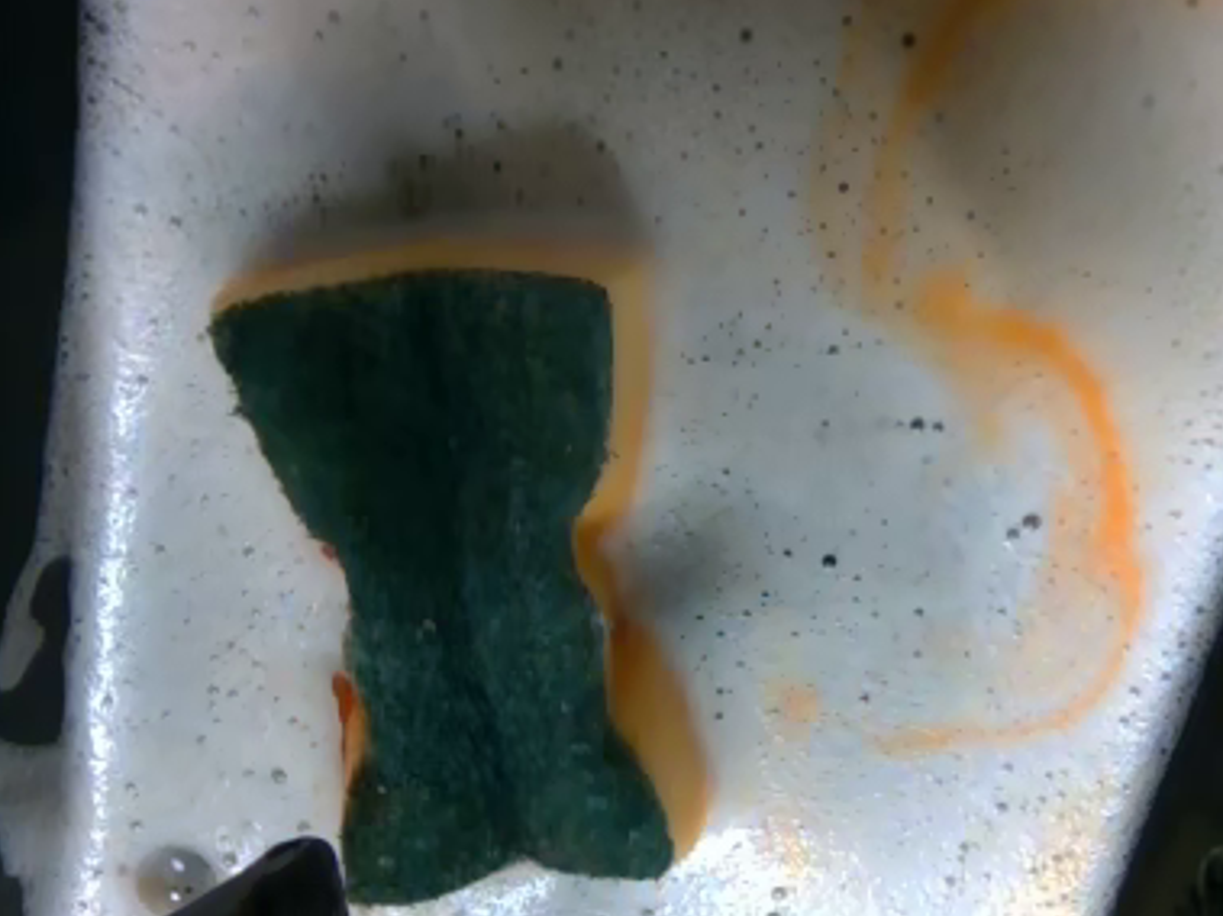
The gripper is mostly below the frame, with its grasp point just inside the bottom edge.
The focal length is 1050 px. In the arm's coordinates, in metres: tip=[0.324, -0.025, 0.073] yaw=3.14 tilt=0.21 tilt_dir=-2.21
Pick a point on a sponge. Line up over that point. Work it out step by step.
Sponge: at (417, 362)
Spot straight below the gripper: (699, 604)
Gap right in the picture ~ -0.034 m
Gap up in the picture ~ 0.044 m
Picture right, in the arm's axes = (cos(yaw), sin(yaw)) = (cos(3.14), sin(3.14)) = (-1.000, 0.002)
Picture up, in the arm's axes = (-sin(yaw), cos(yaw)) = (-0.002, -1.000)
Move = gap right * picture right + gap up * picture up = -0.034 * (-1.000, 0.002) + 0.044 * (-0.002, -1.000) = (0.034, -0.044) m
New position = tip + move = (0.324, -0.025) + (0.034, -0.044) = (0.358, -0.069) m
Distance to move = sqrt(0.034**2 + (-0.044)**2) = 0.056 m
Lined up before the move (within 0.02 m)? 0.056 >= 0.02, so no
